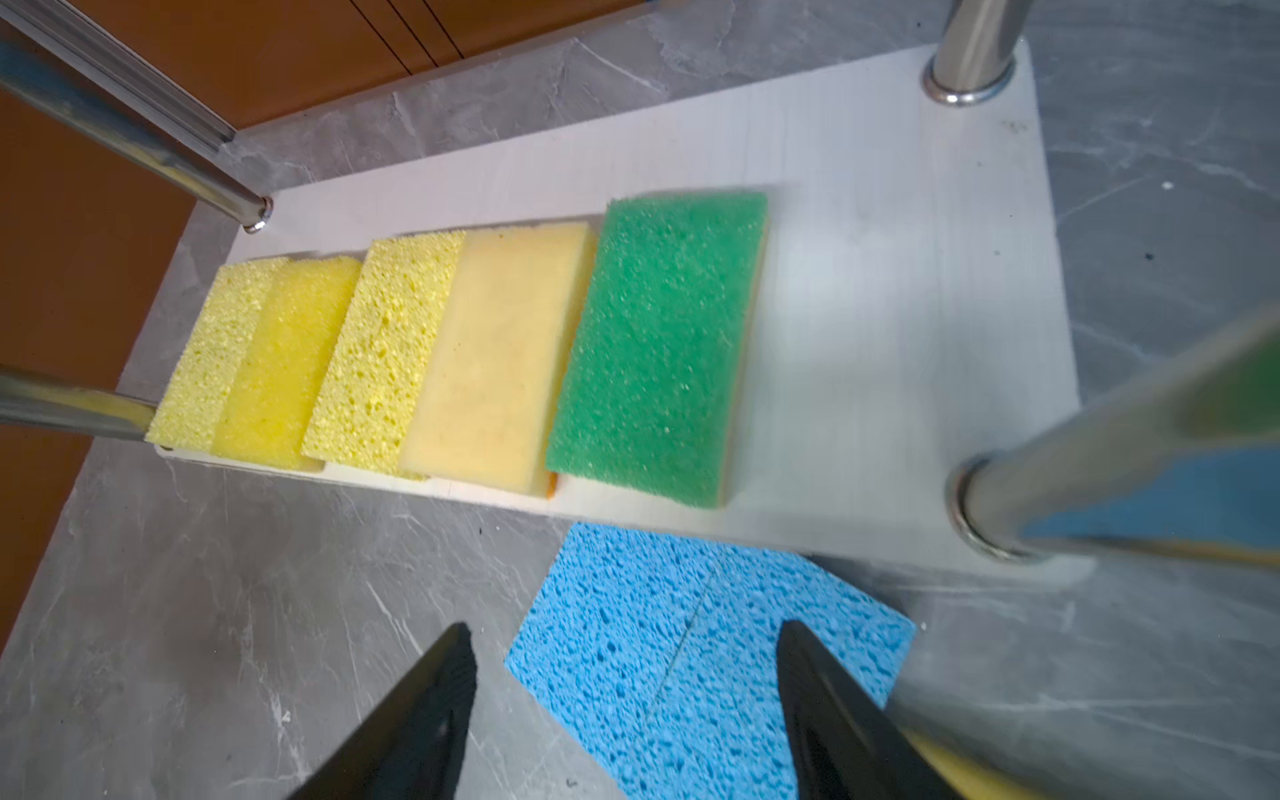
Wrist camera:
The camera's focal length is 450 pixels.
How long is the green sponge seen at <651, 379> from one end to the other?
Answer:
112 mm.
Can I get the width of the green sponge seen at <651, 379>?
Answer:
66 mm.
Find the distance between the pale sponge seen at <357, 429> and the camera.
Answer:
223 mm.
Depth check: which is nearer the camera, the yellow sponge seen at <304, 309> or the metal post seen at <215, 187>?
Answer:
The yellow sponge.
Distance of the green sponge seen at <651, 379> from the lens?
Answer:
167 mm.
